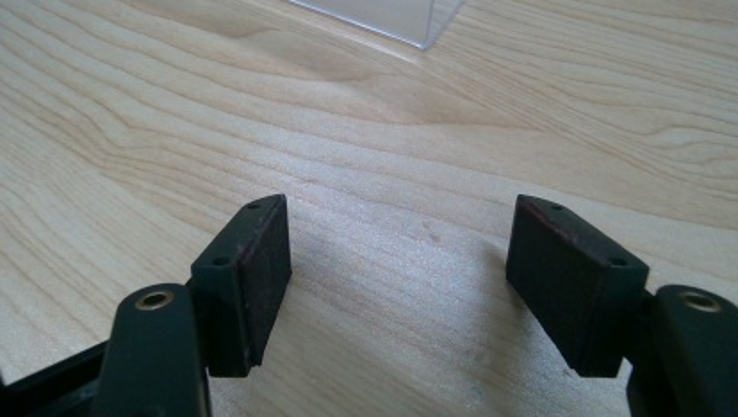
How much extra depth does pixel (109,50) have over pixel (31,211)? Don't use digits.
Three centimetres
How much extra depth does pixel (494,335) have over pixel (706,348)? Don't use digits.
Five centimetres
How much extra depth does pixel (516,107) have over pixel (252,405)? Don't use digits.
Five centimetres
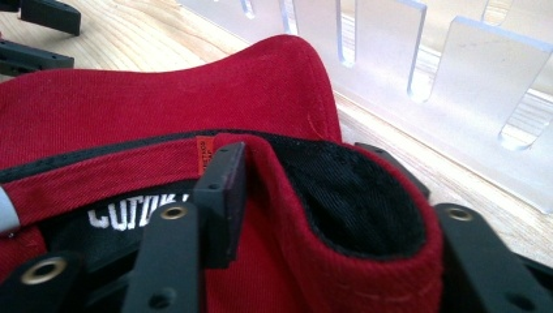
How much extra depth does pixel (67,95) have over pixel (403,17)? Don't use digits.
Five centimetres
